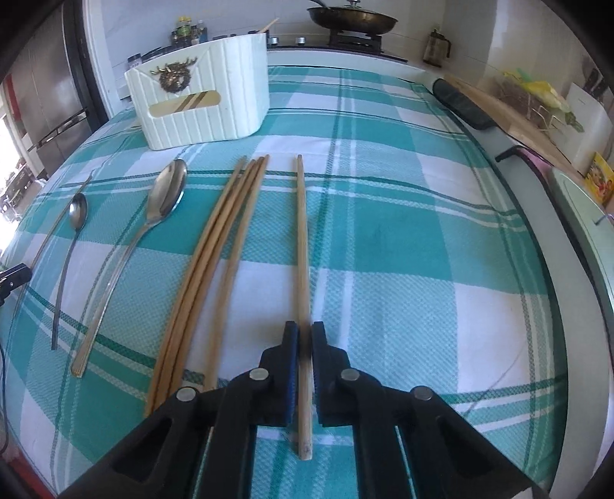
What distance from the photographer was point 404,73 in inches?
16.83

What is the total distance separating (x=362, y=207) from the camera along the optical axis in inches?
6.97

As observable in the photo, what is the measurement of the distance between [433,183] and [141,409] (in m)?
0.298

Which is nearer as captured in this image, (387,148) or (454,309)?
(454,309)

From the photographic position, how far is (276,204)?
179 mm

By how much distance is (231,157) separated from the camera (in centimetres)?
21.8

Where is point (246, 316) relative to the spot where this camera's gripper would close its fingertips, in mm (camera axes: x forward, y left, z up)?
(2, 33, 7)

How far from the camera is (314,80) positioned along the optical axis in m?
0.387

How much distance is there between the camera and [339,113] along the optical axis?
28.2 cm

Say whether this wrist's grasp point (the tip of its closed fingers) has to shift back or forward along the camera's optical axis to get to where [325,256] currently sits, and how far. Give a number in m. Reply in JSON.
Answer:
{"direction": "forward", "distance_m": 0.024}

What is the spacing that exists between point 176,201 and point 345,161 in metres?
0.159

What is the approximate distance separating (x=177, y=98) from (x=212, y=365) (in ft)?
0.858

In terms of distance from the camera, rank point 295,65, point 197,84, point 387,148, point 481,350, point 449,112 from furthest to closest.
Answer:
point 295,65
point 449,112
point 387,148
point 197,84
point 481,350

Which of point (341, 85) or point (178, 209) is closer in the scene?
point (178, 209)

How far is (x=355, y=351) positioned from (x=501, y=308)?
12.2cm

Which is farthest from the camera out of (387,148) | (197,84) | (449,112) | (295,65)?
(295,65)

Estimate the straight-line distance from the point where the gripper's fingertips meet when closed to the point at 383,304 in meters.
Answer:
0.049

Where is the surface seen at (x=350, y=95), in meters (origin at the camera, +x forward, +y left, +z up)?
(0.333, -0.085, 0.300)

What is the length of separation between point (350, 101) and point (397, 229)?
0.288m

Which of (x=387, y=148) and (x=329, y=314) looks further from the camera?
(x=387, y=148)

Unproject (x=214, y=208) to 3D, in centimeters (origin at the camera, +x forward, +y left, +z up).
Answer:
(17.1, 6.9, 4.4)

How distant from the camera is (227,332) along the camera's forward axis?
12.6cm

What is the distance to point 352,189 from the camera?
0.189 m

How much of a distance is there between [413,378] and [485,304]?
8.1 centimetres

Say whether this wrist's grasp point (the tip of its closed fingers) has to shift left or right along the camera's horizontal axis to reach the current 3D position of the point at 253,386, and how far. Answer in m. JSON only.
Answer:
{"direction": "left", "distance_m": 0.017}

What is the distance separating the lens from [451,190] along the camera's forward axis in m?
0.194

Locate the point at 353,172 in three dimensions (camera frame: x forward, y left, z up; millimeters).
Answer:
(202, -46, 86)
